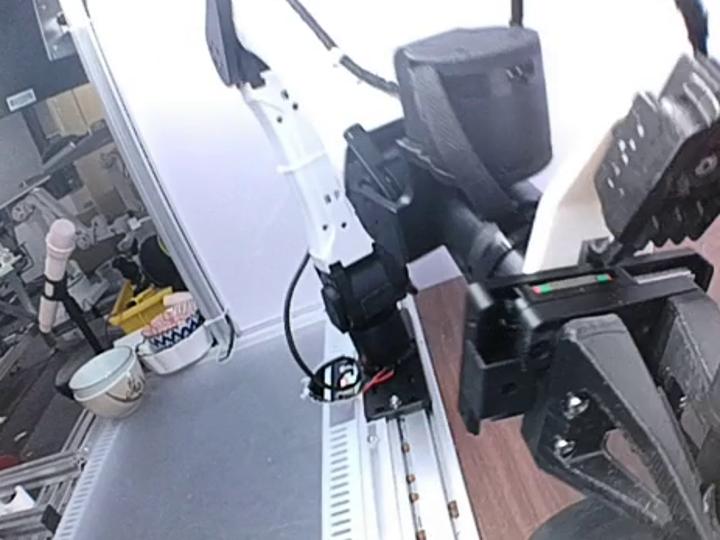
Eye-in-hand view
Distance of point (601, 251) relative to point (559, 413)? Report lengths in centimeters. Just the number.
5.5

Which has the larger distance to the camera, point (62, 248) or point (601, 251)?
point (62, 248)

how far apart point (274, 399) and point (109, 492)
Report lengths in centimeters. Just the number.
24.7

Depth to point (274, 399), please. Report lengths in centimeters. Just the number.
62.2

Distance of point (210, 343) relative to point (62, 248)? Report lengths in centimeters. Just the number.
28.1

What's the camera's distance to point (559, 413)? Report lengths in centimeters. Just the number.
15.1

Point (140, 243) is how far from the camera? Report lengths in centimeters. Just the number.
95.1

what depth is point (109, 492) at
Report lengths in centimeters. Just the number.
56.6

